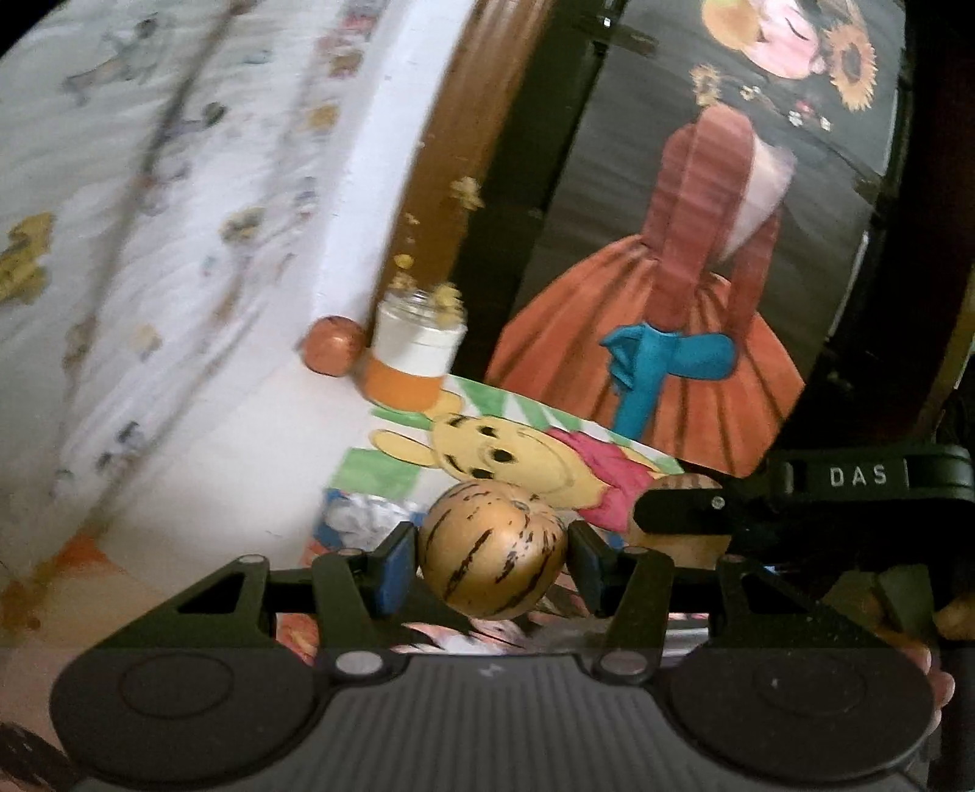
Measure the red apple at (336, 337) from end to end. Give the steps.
True size ≈ 6.5 cm
Edge pixels: (316, 373), (348, 318)
Size in pixels = √((348 - 316)² + (373 - 318)²) = 64 px
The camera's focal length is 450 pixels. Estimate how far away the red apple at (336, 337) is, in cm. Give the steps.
Depth = focal length × true size / size in pixels = 450 × 6.5 / 64 = 45.7 cm
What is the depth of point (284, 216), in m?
0.267
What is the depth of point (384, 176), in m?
0.429
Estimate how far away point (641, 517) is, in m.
0.208
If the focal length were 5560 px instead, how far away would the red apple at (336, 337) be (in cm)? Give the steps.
Depth = focal length × true size / size in pixels = 5560 × 6.5 / 64 = 564.7 cm
